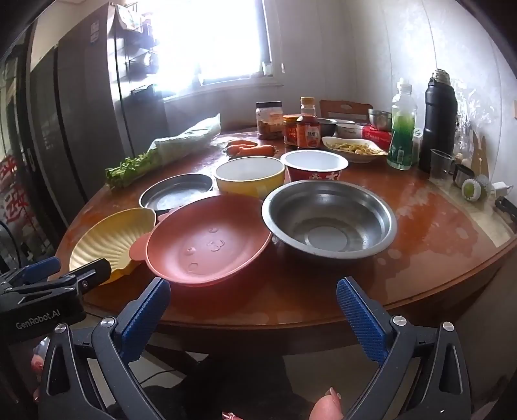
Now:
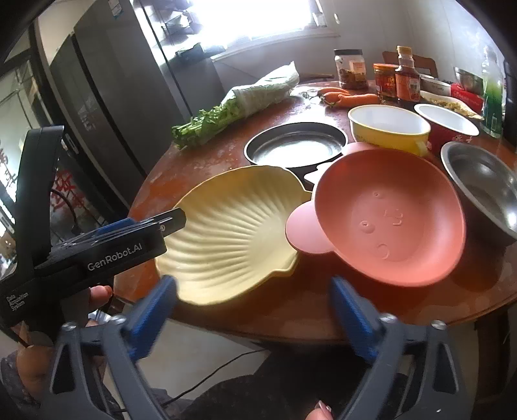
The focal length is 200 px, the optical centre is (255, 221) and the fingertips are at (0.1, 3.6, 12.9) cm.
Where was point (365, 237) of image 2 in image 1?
[184, 258]
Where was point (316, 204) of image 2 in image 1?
[151, 236]
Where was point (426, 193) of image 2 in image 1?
[250, 226]
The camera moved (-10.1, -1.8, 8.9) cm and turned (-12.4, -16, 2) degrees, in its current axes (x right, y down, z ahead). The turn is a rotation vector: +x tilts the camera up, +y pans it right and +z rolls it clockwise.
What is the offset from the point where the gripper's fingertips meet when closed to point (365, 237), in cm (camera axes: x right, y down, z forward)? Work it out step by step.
Same point in image 1: (184, 258)
Lens distortion: too large to triangulate
Depth: about 13.7 cm
Right of the camera: about 8.5 cm
Down from the camera: about 1.3 cm
From the fingertips = (right, down, depth) - fingertips = (8.5, 1.3, 13.7) - (0.1, 3.6, 12.9) = (8.4, -2.3, 0.8) cm
Would closing now pinch that exact spot? no
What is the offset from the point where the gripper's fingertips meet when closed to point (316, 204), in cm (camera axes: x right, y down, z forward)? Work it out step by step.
Same point in image 1: (151, 236)
Lens distortion: too large to triangulate
Depth: about 14.3 cm
Right of the camera: about 4.5 cm
Down from the camera: about -1.3 cm
From the fingertips = (right, down, depth) - fingertips = (4.5, -1.3, 14.3) - (0.1, 3.6, 12.9) = (4.4, -4.9, 1.4) cm
Would closing now pinch that exact spot? no
